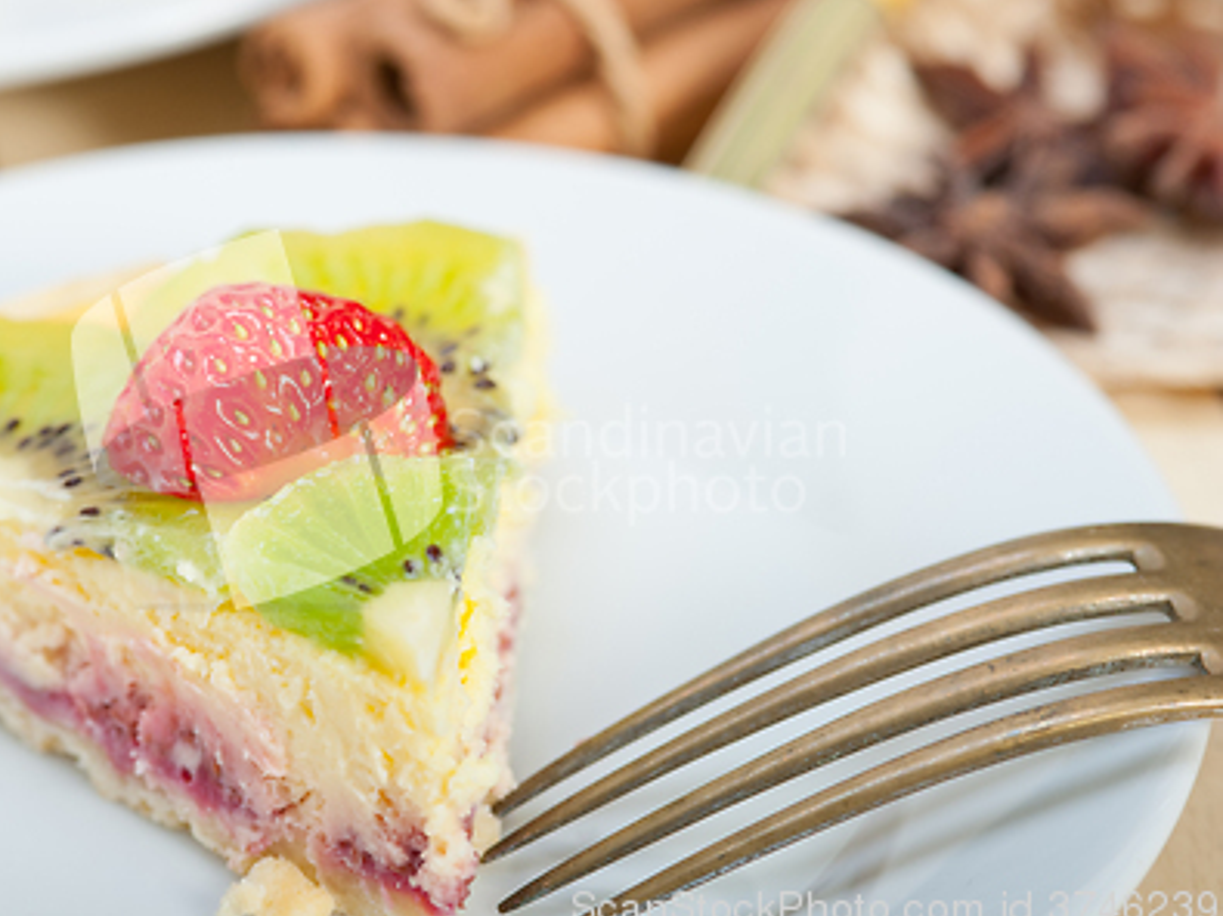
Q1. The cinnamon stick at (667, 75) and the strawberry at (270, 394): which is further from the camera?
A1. The cinnamon stick is further.

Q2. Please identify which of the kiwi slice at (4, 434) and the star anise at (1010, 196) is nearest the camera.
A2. The kiwi slice, it seems.

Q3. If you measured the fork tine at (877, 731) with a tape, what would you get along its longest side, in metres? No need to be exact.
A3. close to 0.05 m

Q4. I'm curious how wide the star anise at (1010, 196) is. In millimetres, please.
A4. I'd estimate 24 mm.

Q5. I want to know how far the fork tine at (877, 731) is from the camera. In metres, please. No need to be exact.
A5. Around 0.15 m.

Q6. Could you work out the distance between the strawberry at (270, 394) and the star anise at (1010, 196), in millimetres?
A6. Around 111 mm, point to point.

